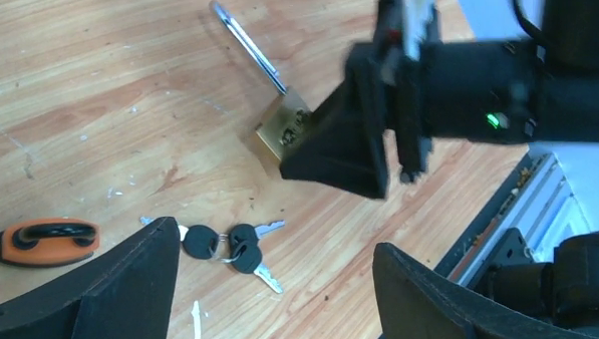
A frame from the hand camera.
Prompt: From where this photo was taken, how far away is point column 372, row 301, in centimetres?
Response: 37.5 centimetres

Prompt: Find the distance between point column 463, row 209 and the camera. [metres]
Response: 0.498 metres

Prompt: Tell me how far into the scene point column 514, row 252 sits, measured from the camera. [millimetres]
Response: 526 millimetres

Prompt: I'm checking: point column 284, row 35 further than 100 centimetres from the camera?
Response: no

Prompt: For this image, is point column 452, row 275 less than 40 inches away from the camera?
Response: yes

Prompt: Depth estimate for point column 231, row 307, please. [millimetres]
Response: 292 millimetres

